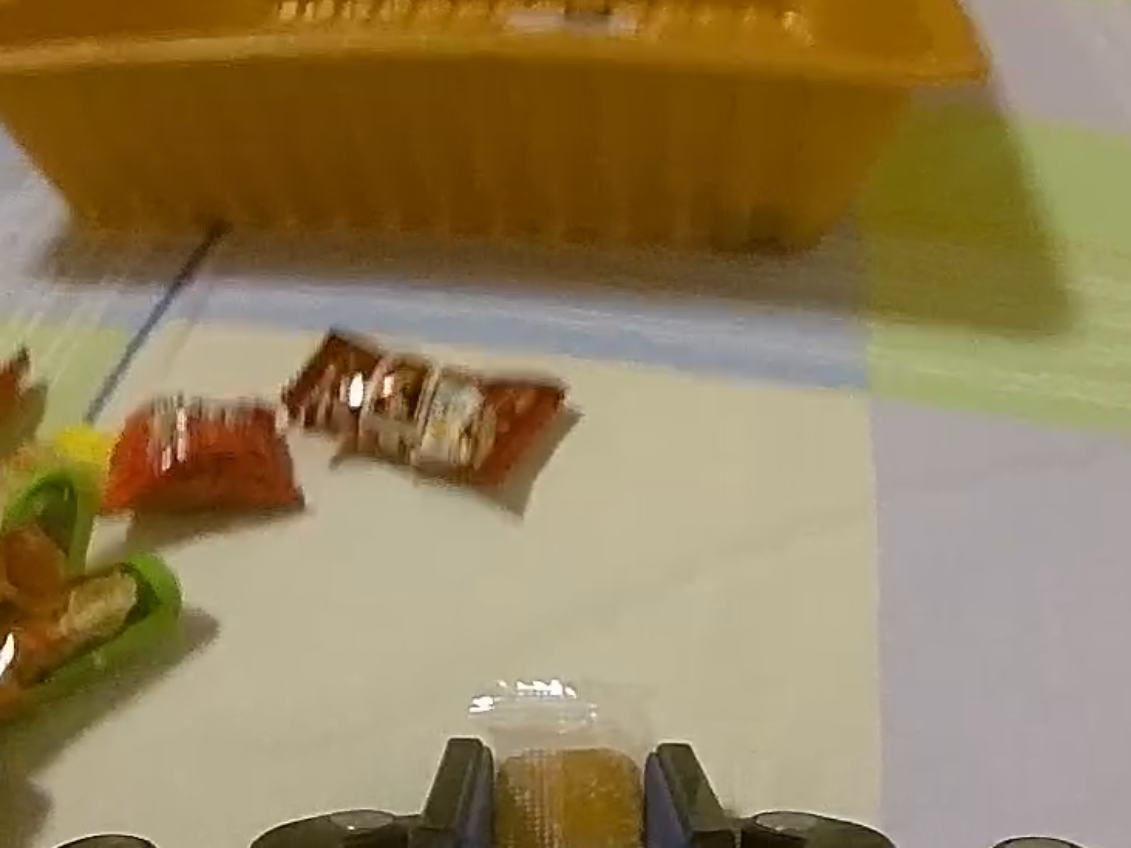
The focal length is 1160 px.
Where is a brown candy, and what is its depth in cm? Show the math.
Location: (462, 425)
Edges: (295, 380), (538, 440)
Size in pixels = sqrt((538 - 295)^2 + (440 - 380)^2) = 250 px
Real size ≈ 5.2 cm
Distance = focal length * real size / size in pixels = 1160 * 5.2 / 250 = 24.1 cm
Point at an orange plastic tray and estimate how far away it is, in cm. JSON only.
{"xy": [557, 34], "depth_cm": 23.1}
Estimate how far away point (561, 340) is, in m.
0.259
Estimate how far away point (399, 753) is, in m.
0.183
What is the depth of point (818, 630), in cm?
19.9
